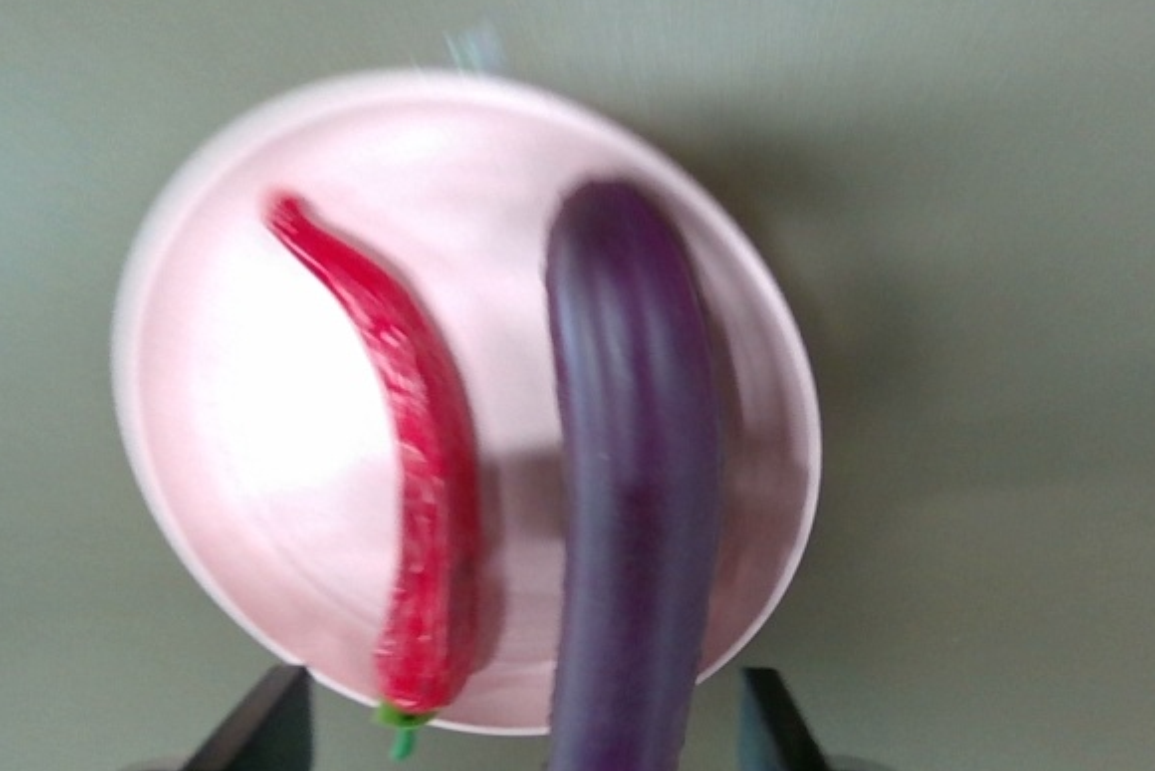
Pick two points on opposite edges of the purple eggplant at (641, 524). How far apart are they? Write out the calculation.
True span ≈ 3.6 cm
Endpoints: (568, 523), (717, 526)
Span in the image = √((717 − 568)² + (526 − 523)²) = 149 px
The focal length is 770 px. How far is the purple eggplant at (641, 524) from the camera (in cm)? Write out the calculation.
Depth = focal length × true span / span in the image = 770 × 3.6 / 149 = 18.6 cm
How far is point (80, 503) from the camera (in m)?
0.28
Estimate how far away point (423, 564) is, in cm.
23.5
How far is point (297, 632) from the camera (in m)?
0.26
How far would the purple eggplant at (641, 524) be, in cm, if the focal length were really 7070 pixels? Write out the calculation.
Depth = focal length × true span / span in the image = 7070 × 3.6 / 149 = 170.8 cm
